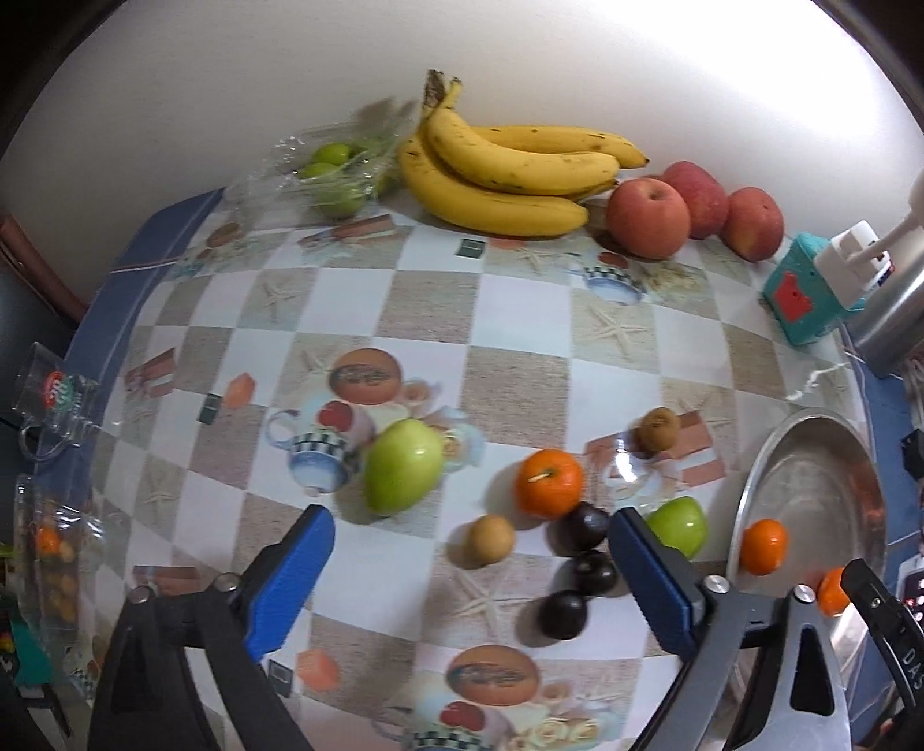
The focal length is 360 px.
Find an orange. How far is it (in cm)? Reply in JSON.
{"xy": [550, 478], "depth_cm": 17.1}
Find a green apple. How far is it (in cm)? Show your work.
Location: (405, 457)
Edge pixels: (403, 419), (403, 510)
Span in pixels = 510 - 419 = 91 px
Real span ≈ 4.7 cm
Distance from the camera = focal length × real span / span in pixels = 360 × 4.7 / 91 = 18.6 cm
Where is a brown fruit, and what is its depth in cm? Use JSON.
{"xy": [659, 428], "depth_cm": 18.5}
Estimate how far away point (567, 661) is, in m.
0.159
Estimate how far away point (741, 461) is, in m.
0.194
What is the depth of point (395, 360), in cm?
23.2
